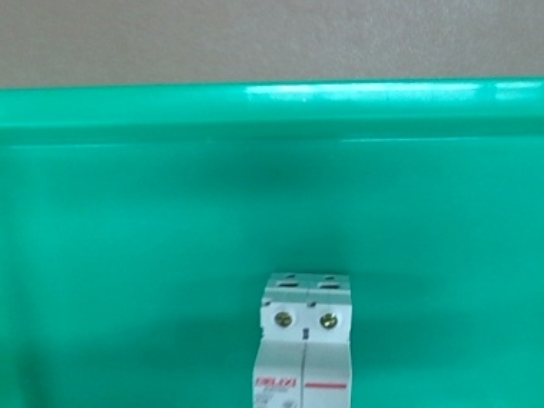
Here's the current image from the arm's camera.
<question>At what distance from the camera does point x=302, y=215 appear, in centimeters? Just the number.</question>
<answer>24.8</answer>
<question>I wonder if point x=272, y=331 is further away from the camera than point x=70, y=83. (Y/N)</question>
<answer>N</answer>
<question>Depth reading at point x=460, y=266, in centimeters? Just the number.</question>
<answer>24.4</answer>
<question>How much deeper does point x=125, y=312 sit in the image than point x=292, y=380, in centimeters? Just the number.</question>
<answer>7.3</answer>
<question>How much is the distance from point x=125, y=312 to point x=70, y=83, in centimeters? Just the number.</question>
<answer>10.5</answer>
<question>How far into the scene is point x=484, y=158, counting from the camera, in centimeters? Just the number.</question>
<answer>23.3</answer>
